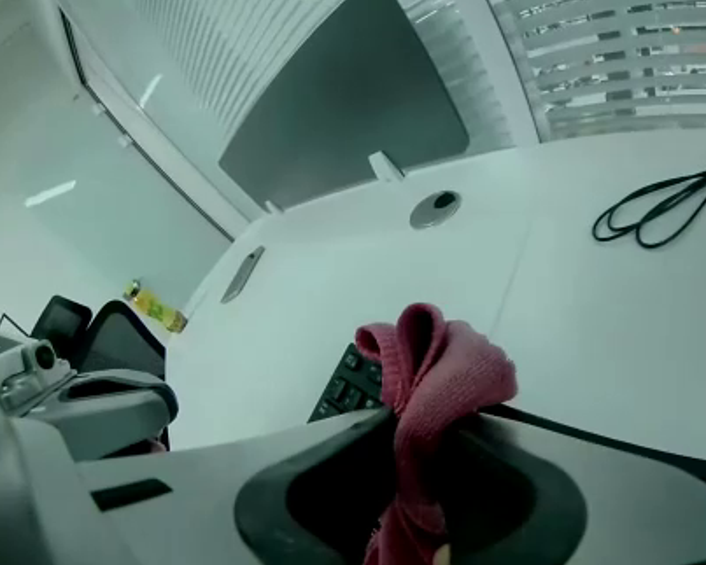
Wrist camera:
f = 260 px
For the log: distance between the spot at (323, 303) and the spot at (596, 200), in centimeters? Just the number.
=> 30.1
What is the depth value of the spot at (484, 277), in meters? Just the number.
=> 0.188
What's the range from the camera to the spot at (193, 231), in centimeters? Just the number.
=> 189.3
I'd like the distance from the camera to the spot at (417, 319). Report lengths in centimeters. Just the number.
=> 10.6
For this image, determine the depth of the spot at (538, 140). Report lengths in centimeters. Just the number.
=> 24.4
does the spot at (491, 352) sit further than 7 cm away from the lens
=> Yes.
